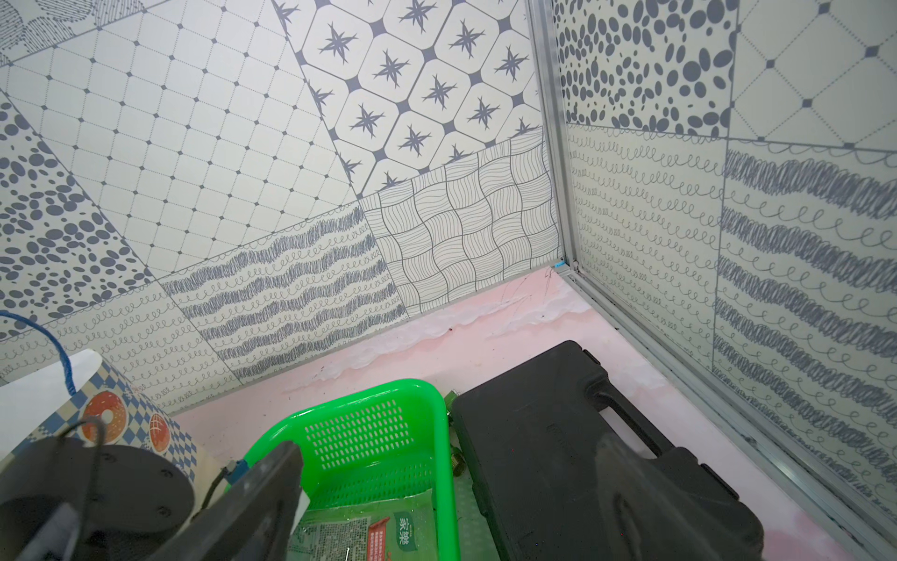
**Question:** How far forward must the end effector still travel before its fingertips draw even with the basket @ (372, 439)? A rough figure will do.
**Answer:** 22 centimeters.

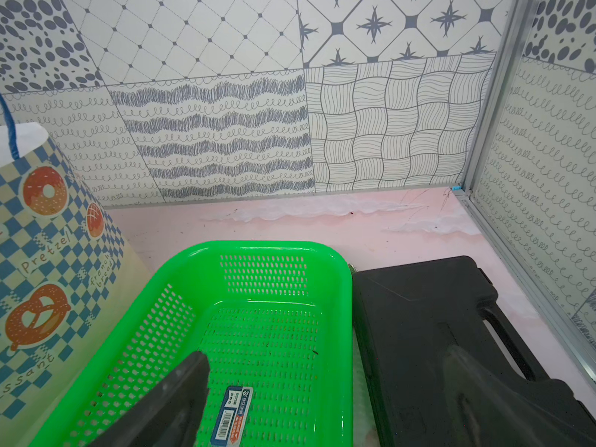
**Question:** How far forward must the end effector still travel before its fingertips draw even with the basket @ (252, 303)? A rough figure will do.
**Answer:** 24 centimeters.

